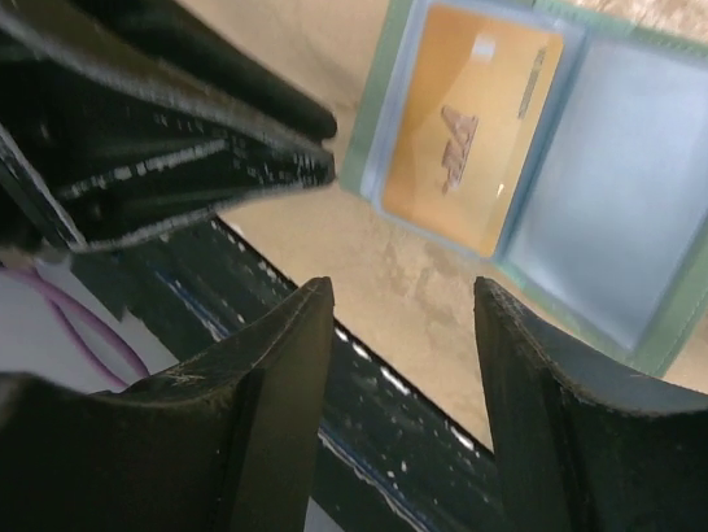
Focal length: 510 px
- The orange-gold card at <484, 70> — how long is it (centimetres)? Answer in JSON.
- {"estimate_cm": 8.5}
